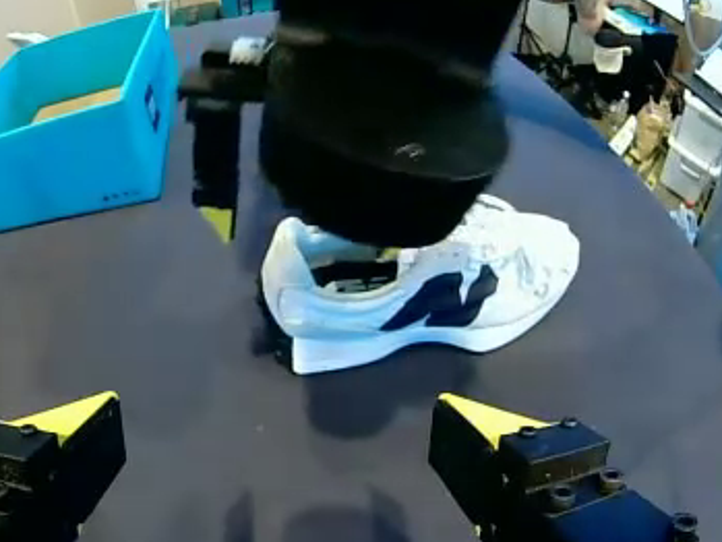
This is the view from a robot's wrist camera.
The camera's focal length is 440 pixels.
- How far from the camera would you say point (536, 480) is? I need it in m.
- about 0.072 meters
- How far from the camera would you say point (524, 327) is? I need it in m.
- about 0.360 meters
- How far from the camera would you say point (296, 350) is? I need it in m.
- about 0.332 meters
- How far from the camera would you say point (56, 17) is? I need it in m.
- about 1.837 meters
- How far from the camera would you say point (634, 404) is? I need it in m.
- about 0.328 meters
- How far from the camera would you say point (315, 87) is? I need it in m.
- about 0.100 meters
